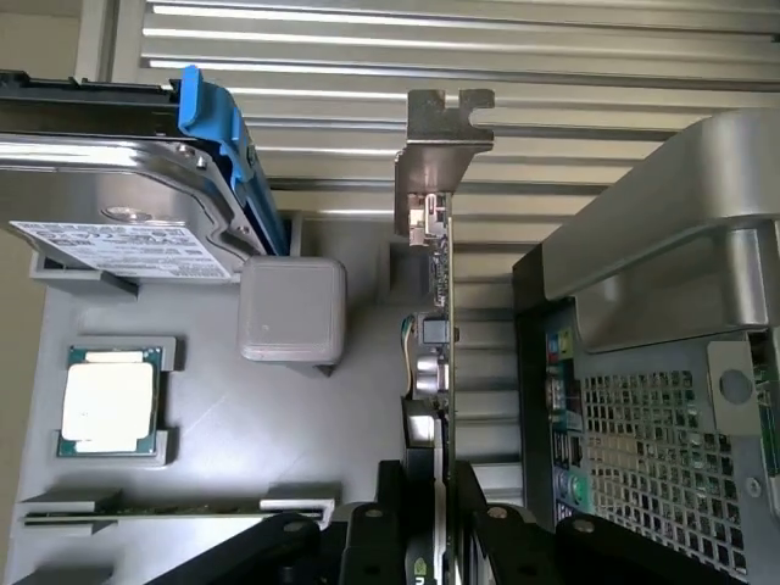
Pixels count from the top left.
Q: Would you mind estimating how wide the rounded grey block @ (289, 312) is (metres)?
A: Around 0.029 metres across.
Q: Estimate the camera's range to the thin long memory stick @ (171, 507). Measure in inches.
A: Depth: 9.6 inches.
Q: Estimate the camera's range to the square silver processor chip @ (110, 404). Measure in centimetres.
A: Roughly 23.7 centimetres from the viewpoint.
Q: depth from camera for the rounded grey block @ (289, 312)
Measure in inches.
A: It's 5.0 inches away.
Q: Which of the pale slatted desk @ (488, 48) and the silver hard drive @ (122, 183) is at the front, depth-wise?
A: Closer: the silver hard drive
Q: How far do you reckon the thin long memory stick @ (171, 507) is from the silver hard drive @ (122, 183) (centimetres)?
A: About 17.8 centimetres, straight-line.
